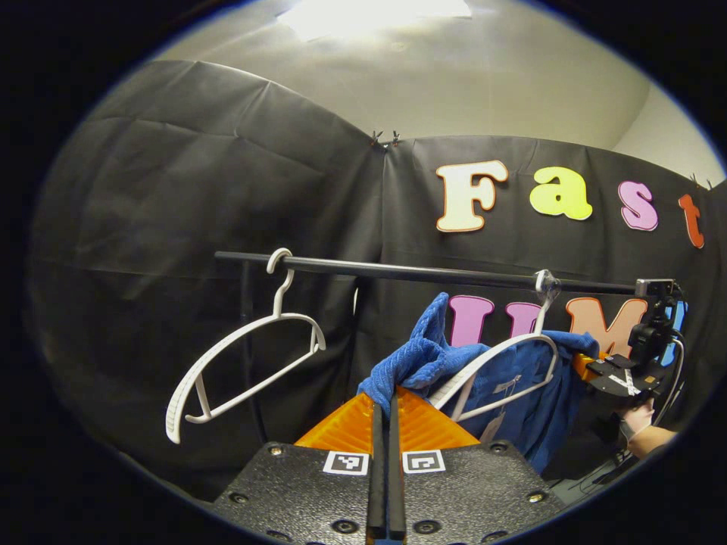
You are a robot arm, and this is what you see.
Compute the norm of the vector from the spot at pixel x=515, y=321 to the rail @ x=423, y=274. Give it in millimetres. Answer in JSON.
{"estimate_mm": 558}
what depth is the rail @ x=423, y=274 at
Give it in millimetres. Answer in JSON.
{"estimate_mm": 258}
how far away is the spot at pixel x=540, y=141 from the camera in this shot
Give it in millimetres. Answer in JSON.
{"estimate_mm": 636}
